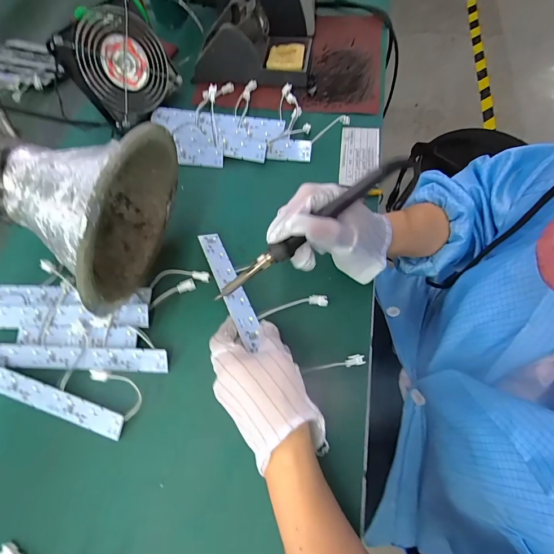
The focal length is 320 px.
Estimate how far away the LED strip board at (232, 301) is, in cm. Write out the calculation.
Edge pixels: (207, 234), (257, 348)
Actual size across the line of sight ≈ 13.5 cm
Size in pixels = sqrt((257 - 207)^2 + (348 - 234)^2) = 124 px
Distance = focal length * actual size / size in pixels = 320 * 13.5 / 124 = 34.8 cm
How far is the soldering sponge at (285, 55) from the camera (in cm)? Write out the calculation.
Edge pixels: (267, 56), (304, 56)
Actual size across the line of sight ≈ 5.6 cm
Size in pixels = 304 - 267 = 37 px
Distance = focal length * actual size / size in pixels = 320 * 5.6 / 37 = 48.4 cm
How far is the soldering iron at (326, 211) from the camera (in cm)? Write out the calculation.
Edge pixels: (216, 299), (406, 158)
Actual size across the line of sight ≈ 20.2 cm
Size in pixels = sqrt((406 - 216)^2 + (299 - 158)^2) = 237 px
Distance = focal length * actual size / size in pixels = 320 * 20.2 / 237 = 27.3 cm
